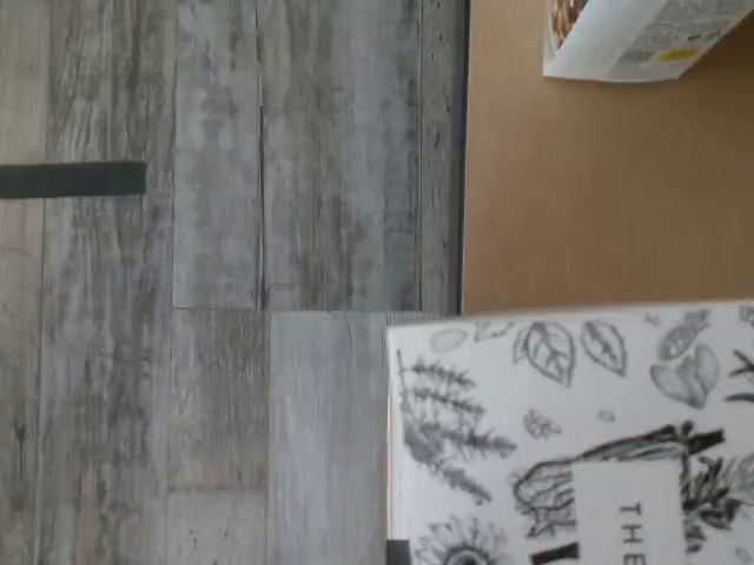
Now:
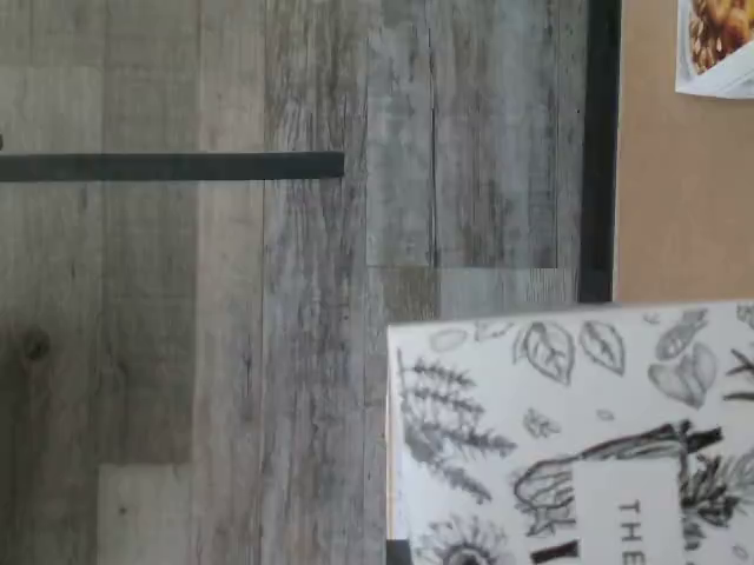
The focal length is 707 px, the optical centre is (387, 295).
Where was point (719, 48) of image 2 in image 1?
[571, 5]
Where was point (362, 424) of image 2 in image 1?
[165, 515]
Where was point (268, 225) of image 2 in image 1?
[48, 255]
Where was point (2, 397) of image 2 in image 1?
out of view
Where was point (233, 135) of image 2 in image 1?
[8, 142]
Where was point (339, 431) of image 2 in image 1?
[136, 524]
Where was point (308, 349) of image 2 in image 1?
[96, 416]
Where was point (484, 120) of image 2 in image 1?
[327, 120]
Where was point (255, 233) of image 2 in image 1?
[32, 266]
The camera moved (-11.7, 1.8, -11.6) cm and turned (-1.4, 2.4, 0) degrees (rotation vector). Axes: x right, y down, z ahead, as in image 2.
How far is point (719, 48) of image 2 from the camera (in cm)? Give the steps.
In image 1: (571, 5)
Lens distortion: small
Without the rotation = (571, 5) rotated by (1.4, -2.4, 0) degrees = (541, -12)
Shift in x = 541 − 719 = -178 px
Pixels from centre = 541 − 387 = 154 px
Depth = (focal length × move right − pixels from centre × move ahead) / shift = (707 × (-11.7) − 154 × (-11.6)) / (-178) = (-8271.9 − (-1786.4)) / (-178) = -6485.5 / (-178) = 36.4 cm
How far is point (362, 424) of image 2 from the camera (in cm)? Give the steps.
In image 1: (165, 515)
Lens distortion: small
Without the rotation = (165, 515) rotated by (1.4, -2.4, 0) degrees = (134, 499)
Shift in x = 134 − 362 = -228 px
Pixels from centre = 134 − 387 = -253 px
Depth = (focal length × move right − pixels from centre × move ahead) / shift = (707 × (-11.7) − (-253) × (-11.6)) / (-228) = (-8271.9 − 2934.8) / (-228) = -11206.7 / (-228) = 49.2 cm
